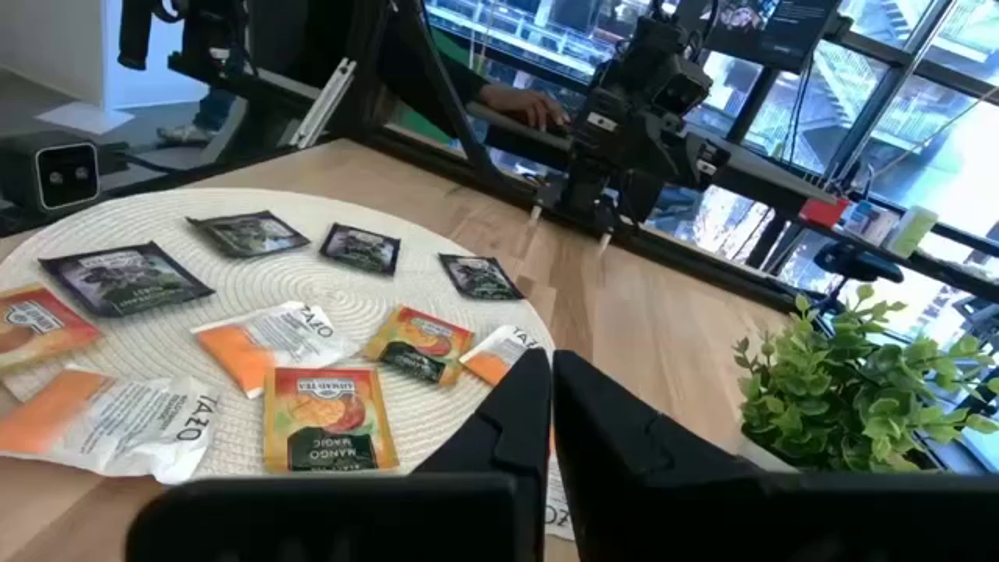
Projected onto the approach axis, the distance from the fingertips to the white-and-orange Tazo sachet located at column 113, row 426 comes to 9.1 centimeters.
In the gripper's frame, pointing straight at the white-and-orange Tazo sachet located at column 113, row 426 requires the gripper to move down.
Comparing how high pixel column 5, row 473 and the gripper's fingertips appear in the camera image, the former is lower.
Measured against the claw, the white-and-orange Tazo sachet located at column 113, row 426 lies left.
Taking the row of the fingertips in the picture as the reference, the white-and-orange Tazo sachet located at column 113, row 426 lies below it.
